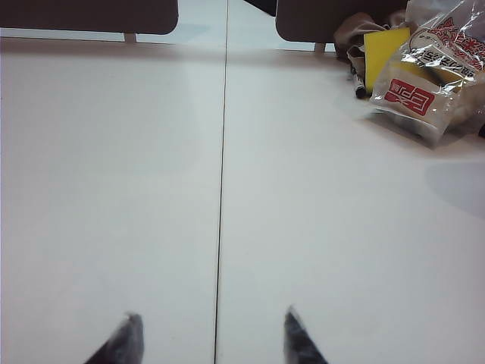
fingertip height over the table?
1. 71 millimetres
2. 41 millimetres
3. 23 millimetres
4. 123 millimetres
4.
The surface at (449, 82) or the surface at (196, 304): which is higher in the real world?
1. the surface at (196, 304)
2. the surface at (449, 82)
2.
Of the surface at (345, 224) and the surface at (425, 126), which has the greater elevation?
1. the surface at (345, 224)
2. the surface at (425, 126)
2.
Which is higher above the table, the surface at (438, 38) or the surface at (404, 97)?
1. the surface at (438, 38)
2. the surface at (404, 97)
1.
